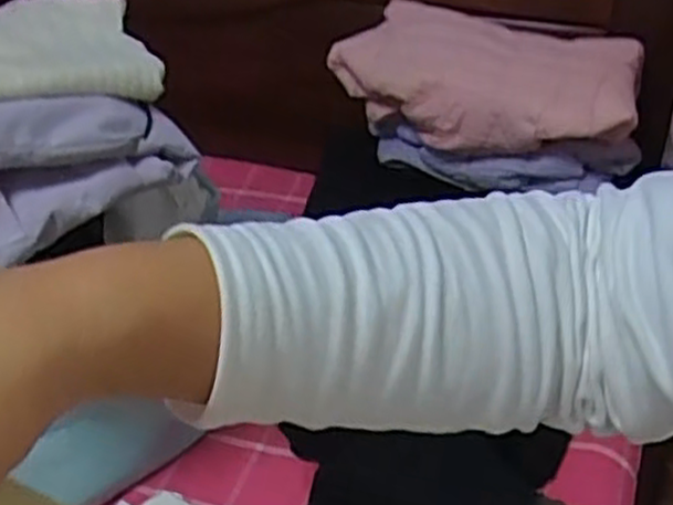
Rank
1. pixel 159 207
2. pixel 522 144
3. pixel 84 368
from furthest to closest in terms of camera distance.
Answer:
1. pixel 522 144
2. pixel 159 207
3. pixel 84 368

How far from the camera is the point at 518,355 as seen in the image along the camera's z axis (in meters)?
0.309

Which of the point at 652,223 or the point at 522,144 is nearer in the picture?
the point at 652,223

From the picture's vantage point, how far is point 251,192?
1.580 metres

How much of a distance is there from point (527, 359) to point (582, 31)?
3.319ft

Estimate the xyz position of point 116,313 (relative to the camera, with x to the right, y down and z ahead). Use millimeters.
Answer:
(-61, 17, 238)

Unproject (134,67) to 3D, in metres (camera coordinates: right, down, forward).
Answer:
(-0.170, -0.154, 0.735)

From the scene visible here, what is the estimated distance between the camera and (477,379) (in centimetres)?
30.7

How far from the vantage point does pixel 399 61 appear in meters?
1.188

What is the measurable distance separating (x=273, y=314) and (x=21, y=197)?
18.79 inches

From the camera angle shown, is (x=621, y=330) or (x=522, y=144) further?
(x=522, y=144)

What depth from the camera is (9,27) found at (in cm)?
79.2

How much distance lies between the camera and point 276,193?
1.564m

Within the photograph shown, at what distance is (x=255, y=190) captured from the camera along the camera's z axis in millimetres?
1575

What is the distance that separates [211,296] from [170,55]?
5.023ft

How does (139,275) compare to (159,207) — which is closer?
(139,275)

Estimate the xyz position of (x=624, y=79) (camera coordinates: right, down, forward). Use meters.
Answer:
(0.398, -0.238, 1.181)

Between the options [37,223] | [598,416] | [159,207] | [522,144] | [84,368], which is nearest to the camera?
[84,368]

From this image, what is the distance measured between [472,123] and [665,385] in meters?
0.881

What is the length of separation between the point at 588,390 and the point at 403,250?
0.094 meters

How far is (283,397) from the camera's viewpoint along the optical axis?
11.12 inches

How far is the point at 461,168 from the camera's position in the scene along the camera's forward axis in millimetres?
1202

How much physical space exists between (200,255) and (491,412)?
0.132 meters
